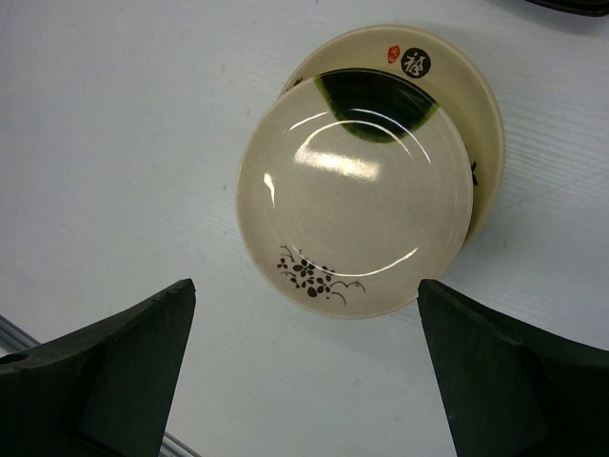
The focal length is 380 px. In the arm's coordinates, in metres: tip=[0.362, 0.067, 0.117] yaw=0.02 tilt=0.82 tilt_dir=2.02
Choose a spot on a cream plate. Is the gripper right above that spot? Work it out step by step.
Cream plate: pixel (354, 186)
Spot straight below the gripper: (369, 250)
Offset right in the picture ≈ -0.011 m
Offset up in the picture ≈ 0.041 m
Picture right, in the arm's axes = (cos(yaw), sin(yaw)) = (cos(0.02), sin(0.02)) = (1.000, 0.020)
Picture up, in the arm's axes = (-sin(yaw), cos(yaw)) = (-0.020, 1.000)
Move = offset right × picture right + offset up × picture up = -0.011 × (1.000, 0.020) + 0.041 × (-0.020, 1.000) = (-0.012, 0.041) m
Goal = tip + move = (0.362, 0.067) + (-0.012, 0.041) = (0.350, 0.108) m
Distance to move = √((-0.012)² + 0.041²) = 0.043 m
Lined up (within 0.02 m)? 0.043 ≥ 0.02, so no
